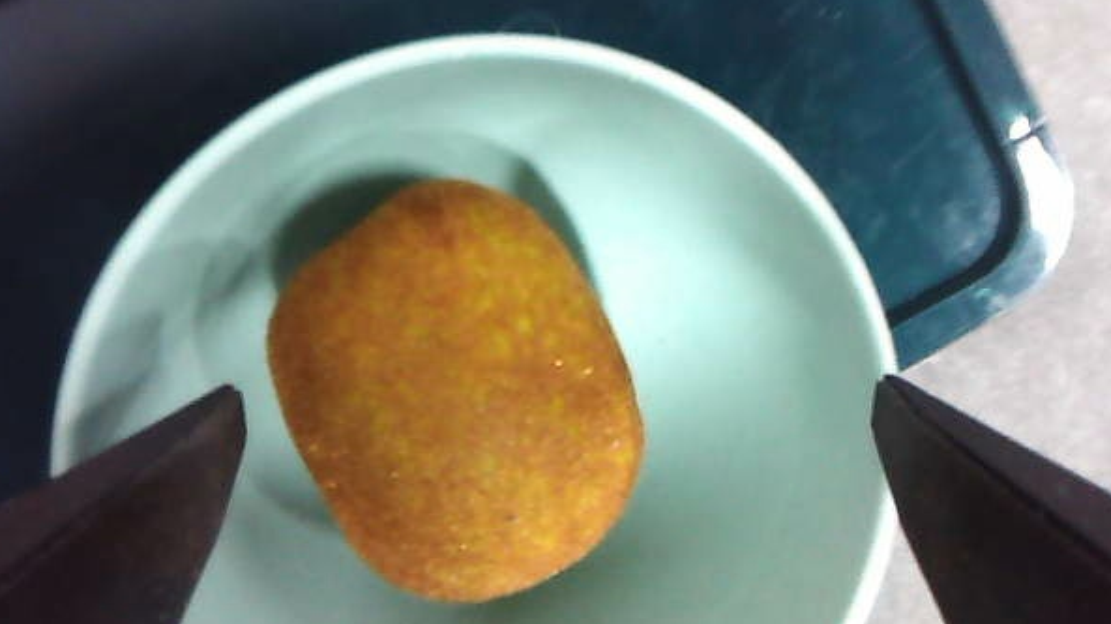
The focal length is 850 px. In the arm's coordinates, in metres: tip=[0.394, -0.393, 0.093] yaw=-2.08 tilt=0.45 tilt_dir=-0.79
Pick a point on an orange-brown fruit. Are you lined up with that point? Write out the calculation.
Orange-brown fruit: pixel (458, 388)
Going straight down, the gripper lands at: (555, 385)
Error right in the image ≈ -0.016 m
Error up in the image ≈ 0.000 m
Image right, in the arm's axes = (cos(yaw), sin(yaw)) = (cos(-2.08), sin(-2.08)) = (-0.487, -0.873)
Image up, in the arm's axes = (-sin(yaw), cos(yaw)) = (0.873, -0.487)
Move = error right × image right + error up × image up = -0.016 × (-0.487, -0.873) + 0.000 × (0.873, -0.487) = (0.008, 0.014) m
New position = tip + move = (0.394, -0.393) + (0.008, 0.014) = (0.402, -0.379) m
Distance to move = √(0.008² + 0.014²) = 0.016 m
Lined up (within 0.02 m)? 0.016 < 0.02, so yes
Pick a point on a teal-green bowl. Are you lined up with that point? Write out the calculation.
Teal-green bowl: pixel (737, 257)
Going straight down, the gripper lands at: (555, 385)
Error right in the image ≈ 0.037 m
Error up in the image ≈ 0.020 m
Image right, in the arm's axes = (cos(yaw), sin(yaw)) = (cos(-2.08), sin(-2.08)) = (-0.487, -0.873)
Image up, in the arm's axes = (-sin(yaw), cos(yaw)) = (0.873, -0.487)
Move = error right × image right + error up × image up = 0.037 × (-0.487, -0.873) + 0.020 × (0.873, -0.487) = (-0.001, -0.042) m
New position = tip + move = (0.394, -0.393) + (-0.001, -0.042) = (0.393, -0.435) m
Distance to move = √((-0.001)² + (-0.042)²) = 0.042 m
Lined up (within 0.02 m)? 0.042 ≥ 0.02, so no
